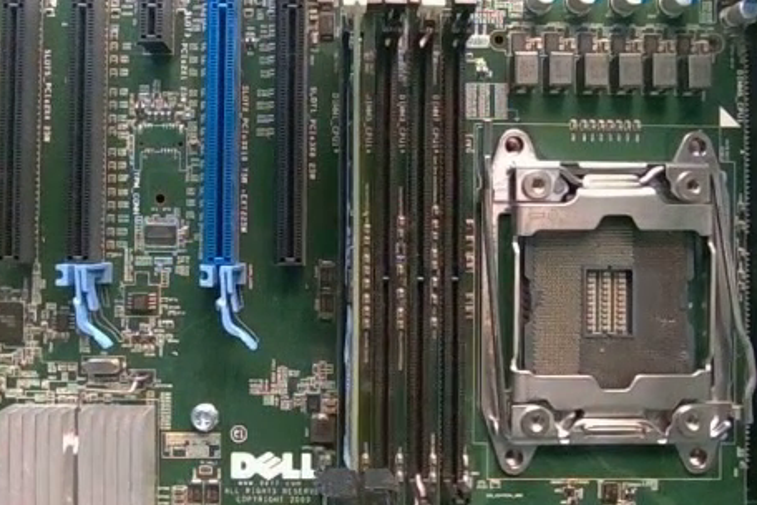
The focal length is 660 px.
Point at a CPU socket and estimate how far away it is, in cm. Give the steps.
Position in the image: (598, 271)
Endpoints: (605, 164), (608, 445)
Apparent size = sqrt((608 - 605)^2 + (445 - 164)^2) = 281 px
Real size ≈ 8.4 cm
Depth = focal length * real size / apparent size = 660 * 8.4 / 281 = 19.7 cm
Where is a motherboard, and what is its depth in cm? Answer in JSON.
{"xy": [278, 161], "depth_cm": 19.2}
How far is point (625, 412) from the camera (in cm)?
19.4
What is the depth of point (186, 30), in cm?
20.1
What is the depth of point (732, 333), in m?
0.20
